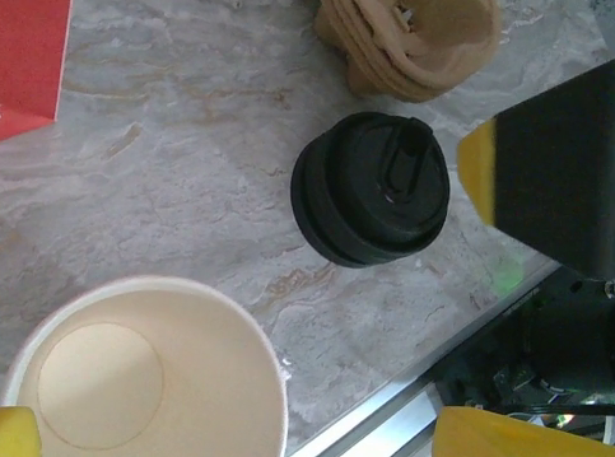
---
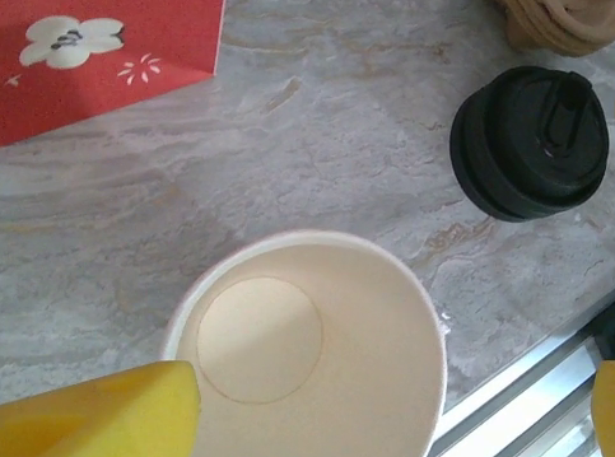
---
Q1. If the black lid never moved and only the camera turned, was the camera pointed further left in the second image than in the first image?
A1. Yes.

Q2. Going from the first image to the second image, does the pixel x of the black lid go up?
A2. Yes.

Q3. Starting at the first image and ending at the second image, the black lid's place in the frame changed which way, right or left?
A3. Right.

